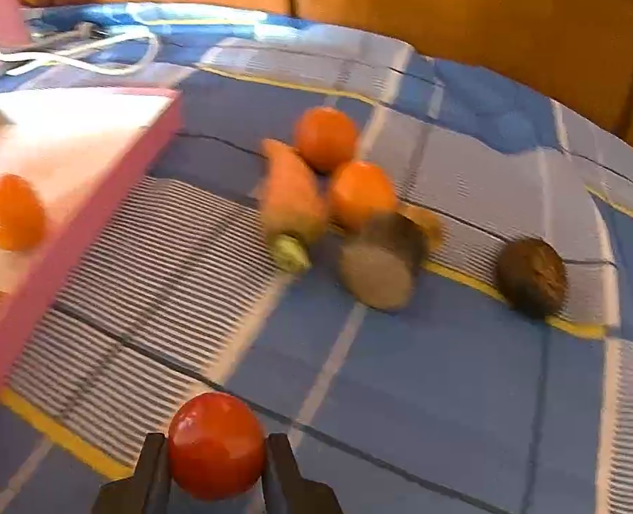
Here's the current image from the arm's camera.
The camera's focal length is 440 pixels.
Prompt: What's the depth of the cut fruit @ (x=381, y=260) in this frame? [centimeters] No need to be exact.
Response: Maybe 18 centimeters.

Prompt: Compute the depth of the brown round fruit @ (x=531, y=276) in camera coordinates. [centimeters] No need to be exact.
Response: Its depth is about 20 centimeters.

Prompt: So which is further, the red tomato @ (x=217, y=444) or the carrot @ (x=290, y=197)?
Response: Probably the carrot.

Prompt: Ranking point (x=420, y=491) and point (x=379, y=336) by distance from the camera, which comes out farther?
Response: Point (x=379, y=336) is farther.

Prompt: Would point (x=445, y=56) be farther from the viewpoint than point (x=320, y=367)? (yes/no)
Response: Yes.

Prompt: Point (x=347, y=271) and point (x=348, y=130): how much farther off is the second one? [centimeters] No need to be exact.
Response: 6 centimeters, approximately.

